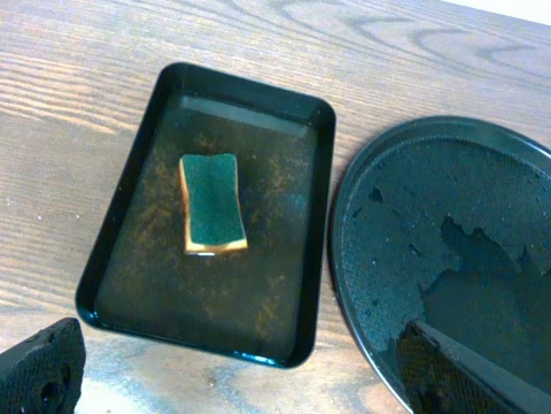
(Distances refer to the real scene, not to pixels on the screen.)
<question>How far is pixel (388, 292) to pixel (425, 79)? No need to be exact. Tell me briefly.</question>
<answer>30 cm</answer>
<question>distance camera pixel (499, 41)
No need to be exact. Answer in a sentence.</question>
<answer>The camera is 59 cm from pixel (499, 41).</answer>
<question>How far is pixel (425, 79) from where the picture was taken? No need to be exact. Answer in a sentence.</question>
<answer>It's roughly 51 cm from the lens.</answer>
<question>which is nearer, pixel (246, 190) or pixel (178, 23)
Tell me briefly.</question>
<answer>Pixel (246, 190).</answer>
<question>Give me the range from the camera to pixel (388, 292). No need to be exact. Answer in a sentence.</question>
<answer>Pixel (388, 292) sits about 37 cm away.</answer>
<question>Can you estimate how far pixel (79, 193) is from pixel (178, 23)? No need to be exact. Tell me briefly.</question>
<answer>approx 26 cm</answer>
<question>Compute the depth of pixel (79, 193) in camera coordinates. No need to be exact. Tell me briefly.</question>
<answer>Depth: 34 cm.</answer>
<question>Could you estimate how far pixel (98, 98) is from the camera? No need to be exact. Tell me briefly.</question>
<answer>38 cm, roughly.</answer>
